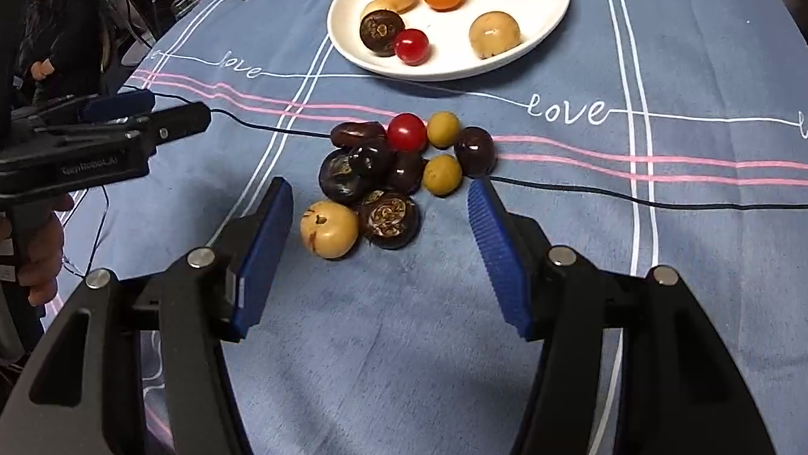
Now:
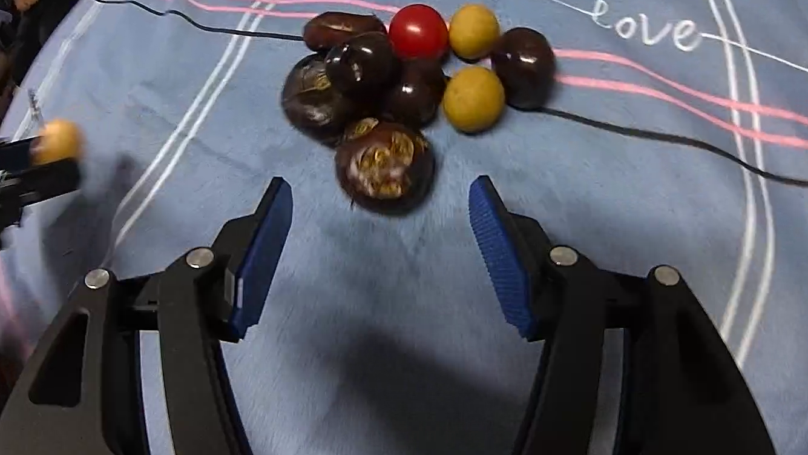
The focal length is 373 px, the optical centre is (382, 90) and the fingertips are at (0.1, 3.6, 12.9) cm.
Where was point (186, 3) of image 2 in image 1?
[229, 103]
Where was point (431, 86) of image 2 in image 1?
[416, 170]
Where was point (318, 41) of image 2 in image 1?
[341, 142]
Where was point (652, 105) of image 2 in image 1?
[563, 168]
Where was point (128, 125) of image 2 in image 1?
[192, 200]
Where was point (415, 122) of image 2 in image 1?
[406, 191]
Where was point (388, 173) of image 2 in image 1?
[391, 222]
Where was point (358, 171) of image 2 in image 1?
[372, 222]
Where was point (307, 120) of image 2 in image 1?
[338, 193]
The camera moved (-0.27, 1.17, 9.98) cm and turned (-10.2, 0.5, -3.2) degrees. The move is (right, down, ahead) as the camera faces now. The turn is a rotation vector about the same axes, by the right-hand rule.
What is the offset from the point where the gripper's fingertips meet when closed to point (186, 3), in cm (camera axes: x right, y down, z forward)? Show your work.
In image 1: (229, 103)
Lens distortion: too large to triangulate
Depth ≈ 28.3 cm
Right of the camera ≈ -17.0 cm
Down from the camera ≈ -7.5 cm
From the fingertips = (right, down, depth) - fingertips = (-17.0, -7.5, 28.3) - (0.1, 3.6, 12.9) = (-17.1, -11.1, 15.4) cm
Between the fingers? no
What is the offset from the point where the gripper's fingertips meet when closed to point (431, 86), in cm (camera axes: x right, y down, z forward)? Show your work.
In image 1: (416, 170)
Lens distortion: small
Without the rotation = (416, 170) rotated by (10.2, -0.5, 3.2) degrees = (409, 104)
Parallax in x = 409 - 431 = -22 px
Pixels from centre = 409 - 382 = 27 px
Depth = (focal length · move right - pixels from centre · move ahead) / parallax = (373 · (-0.27) - 27 · 9.98) / (-22) = (-100.71 - 269.46) / (-22) = -370.17 / (-22) = 16.8 cm
Right of the camera = (x - centre x) · depth / focal length = (431 - 382) · 16.8 / 373 = 2.2 cm
Down from the camera = (y - centre y) · depth / focal length = (86 - 90) · 16.8 / 373 = -0.2 cm
From the fingertips = (right, down, depth) - fingertips = (2.2, -0.2, 16.8) - (0.1, 3.6, 12.9) = (2.1, -3.8, 3.9) cm
Between the fingers? no
